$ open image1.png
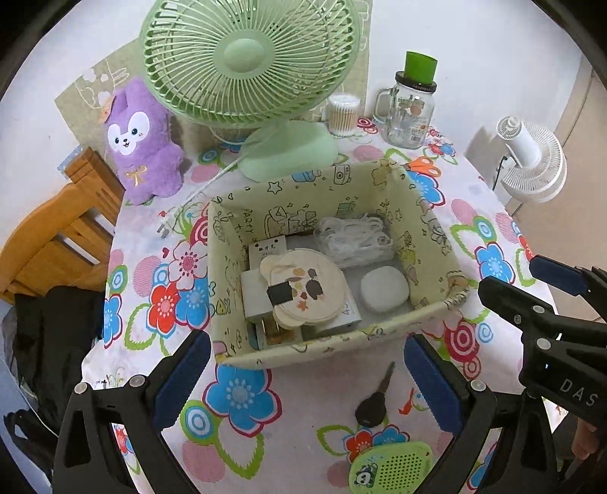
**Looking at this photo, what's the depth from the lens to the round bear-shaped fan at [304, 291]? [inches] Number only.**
7.8

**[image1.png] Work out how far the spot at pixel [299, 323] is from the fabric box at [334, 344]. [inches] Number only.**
1.9

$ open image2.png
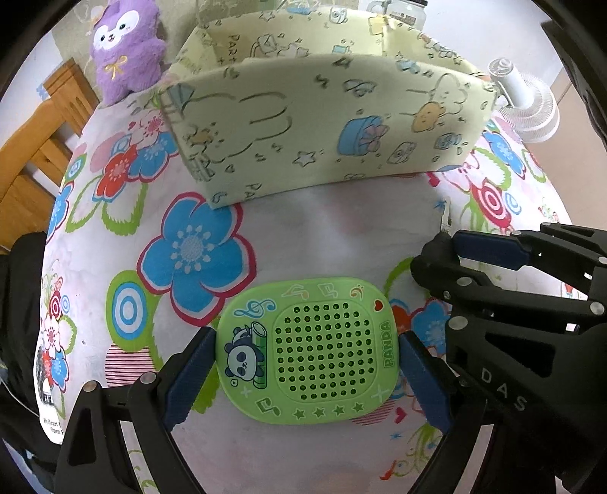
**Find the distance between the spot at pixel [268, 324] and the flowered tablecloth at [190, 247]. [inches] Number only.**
3.1

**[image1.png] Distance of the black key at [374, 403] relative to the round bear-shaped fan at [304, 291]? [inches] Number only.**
5.4

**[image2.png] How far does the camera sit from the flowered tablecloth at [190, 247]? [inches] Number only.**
5.5

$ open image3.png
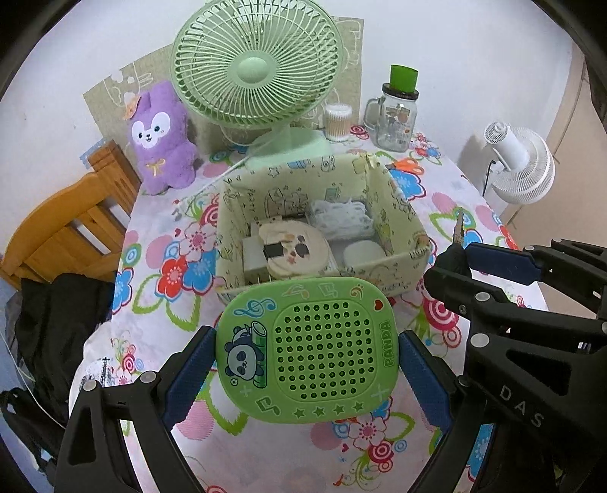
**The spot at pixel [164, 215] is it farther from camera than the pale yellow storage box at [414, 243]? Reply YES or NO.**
YES

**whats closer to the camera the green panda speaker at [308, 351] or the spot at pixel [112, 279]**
green panda speaker at [308, 351]

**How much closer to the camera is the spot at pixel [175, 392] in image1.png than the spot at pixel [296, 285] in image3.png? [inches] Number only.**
1.7

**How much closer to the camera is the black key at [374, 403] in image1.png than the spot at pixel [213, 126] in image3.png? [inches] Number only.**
8.4

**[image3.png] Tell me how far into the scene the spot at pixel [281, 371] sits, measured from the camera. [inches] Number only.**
4.0

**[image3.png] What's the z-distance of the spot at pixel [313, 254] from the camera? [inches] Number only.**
9.7

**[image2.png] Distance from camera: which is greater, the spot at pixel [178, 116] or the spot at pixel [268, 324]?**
spot at pixel [268, 324]

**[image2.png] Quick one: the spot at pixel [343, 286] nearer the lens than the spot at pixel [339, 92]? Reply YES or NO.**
NO

